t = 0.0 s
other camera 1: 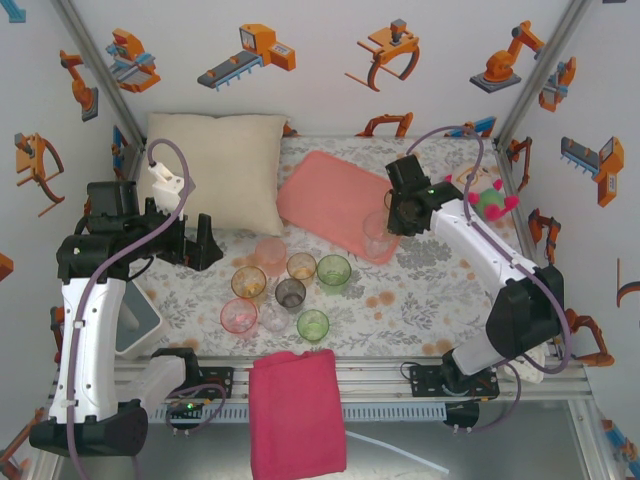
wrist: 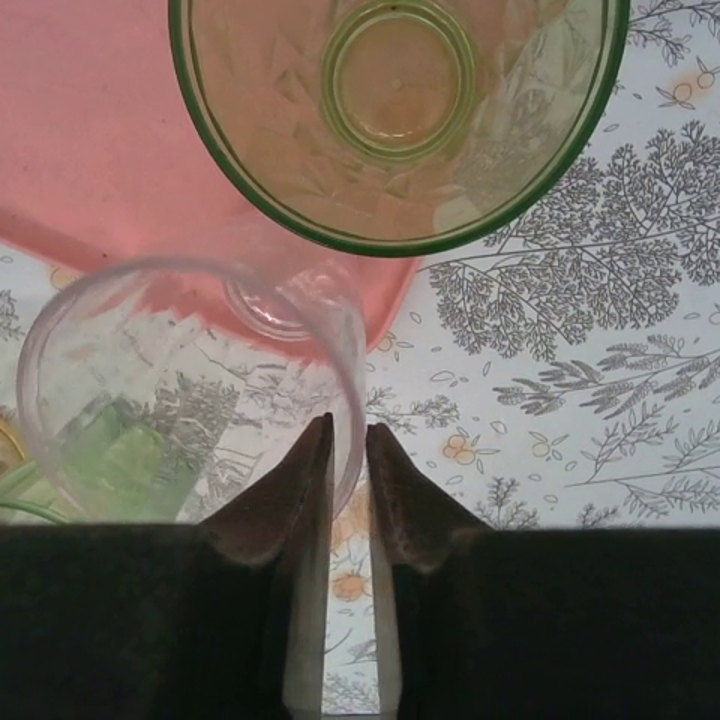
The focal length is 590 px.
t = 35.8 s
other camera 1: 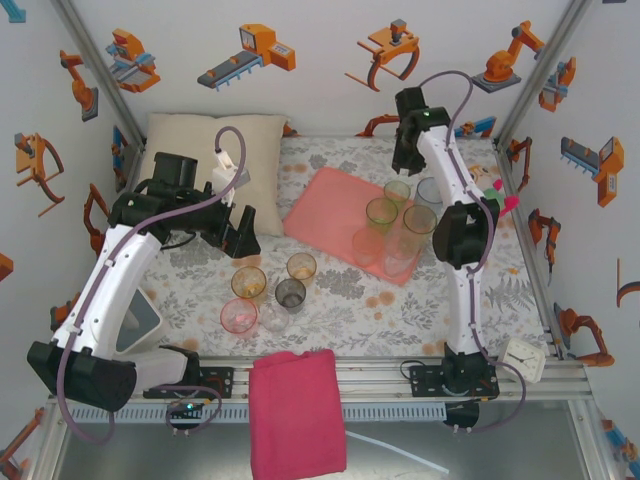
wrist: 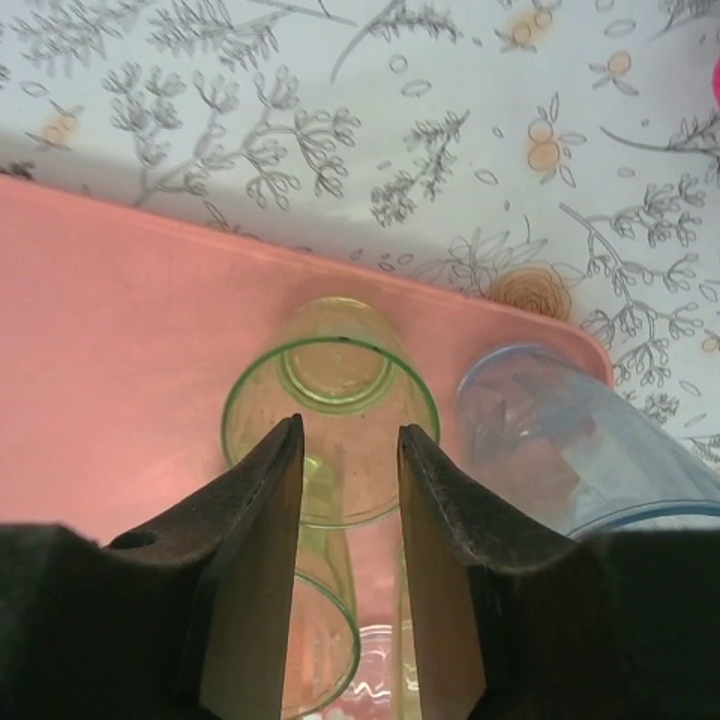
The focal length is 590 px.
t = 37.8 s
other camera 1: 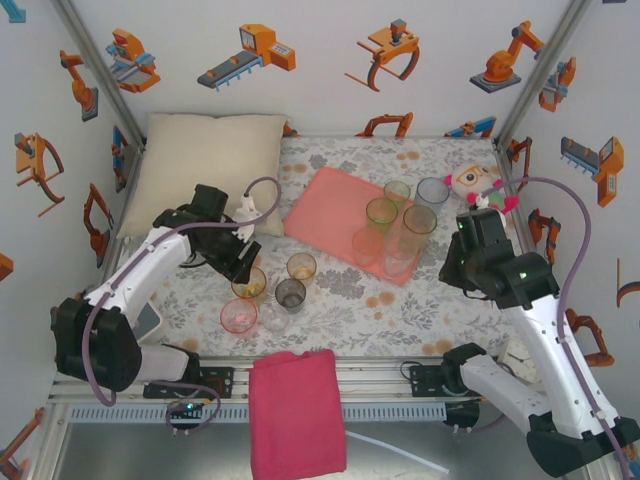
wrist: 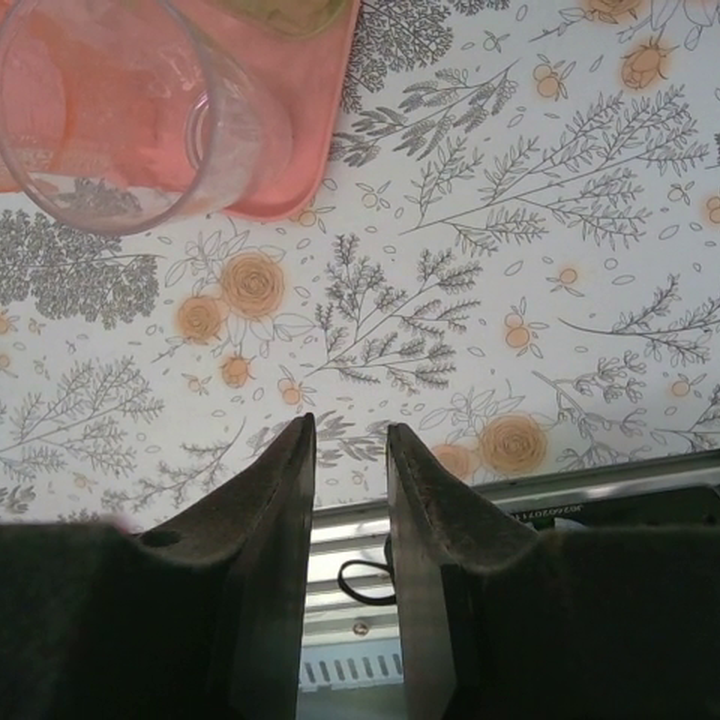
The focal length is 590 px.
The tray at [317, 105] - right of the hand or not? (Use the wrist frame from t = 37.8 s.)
No
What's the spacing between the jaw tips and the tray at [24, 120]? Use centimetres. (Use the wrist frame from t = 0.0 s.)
21.3
